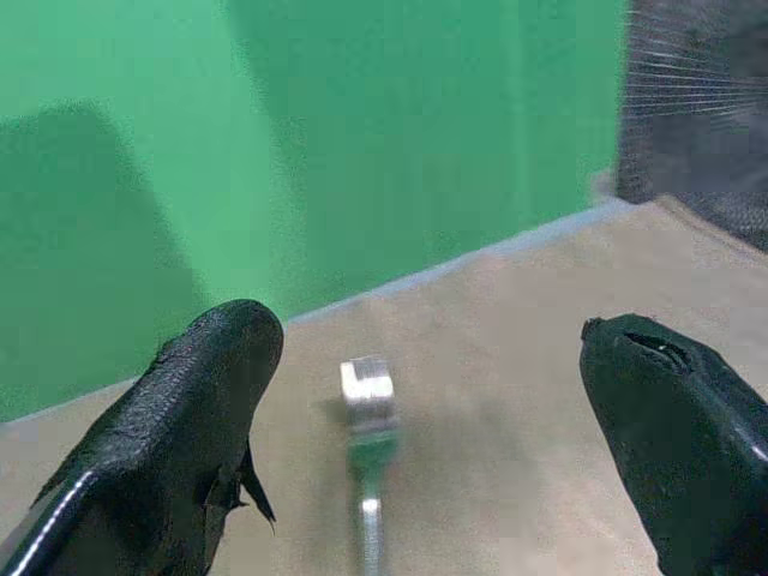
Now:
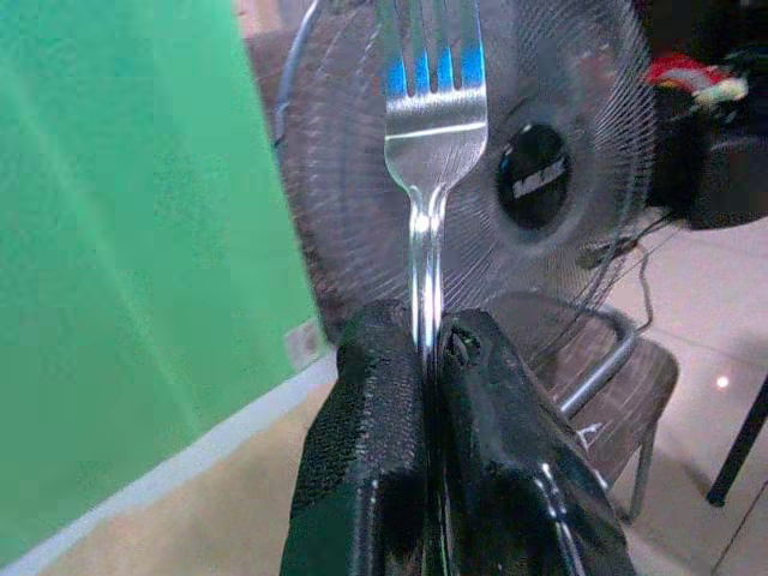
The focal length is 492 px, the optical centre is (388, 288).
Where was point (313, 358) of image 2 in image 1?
[602, 199]
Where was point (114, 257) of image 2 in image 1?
[510, 85]
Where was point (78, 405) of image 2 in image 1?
[462, 181]
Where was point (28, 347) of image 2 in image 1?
[453, 133]
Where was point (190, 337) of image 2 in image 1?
[531, 155]
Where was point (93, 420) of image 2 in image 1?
[465, 194]
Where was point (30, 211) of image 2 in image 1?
[482, 45]
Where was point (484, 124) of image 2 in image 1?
out of view
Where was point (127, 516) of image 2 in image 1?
[471, 261]
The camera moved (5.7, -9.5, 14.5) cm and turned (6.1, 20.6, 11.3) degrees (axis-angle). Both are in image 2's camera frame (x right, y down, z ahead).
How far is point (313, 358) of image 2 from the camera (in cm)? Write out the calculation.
Match in image 1: (602, 199)
Lens distortion: small
Corrected for the turn = (602, 199) rotated by (-6.1, -20.6, -11.3) degrees = (398, 237)
Disparity in y = 237 - 358 = -121 px
Pixels from centre = 237 - 288 = -51 px
Depth = (focal length · move down - pixels from centre · move ahead) / disparity = (492 · (-9.5) - (-51) · 14.5) / (-121) = (-4674 - (-739.5)) / (-121) = -3934.5 / (-121) = 32.5 cm
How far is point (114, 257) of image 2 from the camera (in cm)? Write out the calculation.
Match in image 1: (510, 85)
Lens distortion: small
Corrected for the turn = (510, 85) rotated by (-6.1, -20.6, -11.3) degrees = (295, 144)
Disparity in x = 295 - 114 = 181 px
Pixels from centre = 295 - 388 = -93 px
Depth = (focal length · move right - pixels from centre · move ahead) / disparity = (492 · 5.7 - (-93) · 14.5) / 181 = (2804.4 - (-1348.5)) / 181 = 4152.9 / 181 = 22.9 cm
